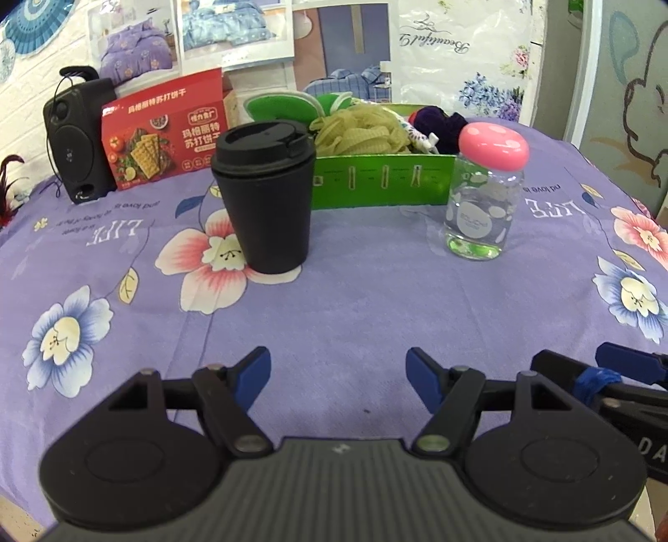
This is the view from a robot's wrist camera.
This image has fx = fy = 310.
A gripper closing on the matte black lidded travel cup near 263,196 needs an opening of about 0.074 meters.
The actual distance between the domed pink lid near 484,192 and the purple floral tablecloth near 376,300 is close to 0.137 meters.
The purple floral tablecloth near 376,300 sits 0.256 meters from the camera.
Along the camera's viewing axis, the domed pink lid near 484,192 is 0.250 meters out.
The matte black lidded travel cup near 263,196 appears at a camera distance of 0.220 meters.
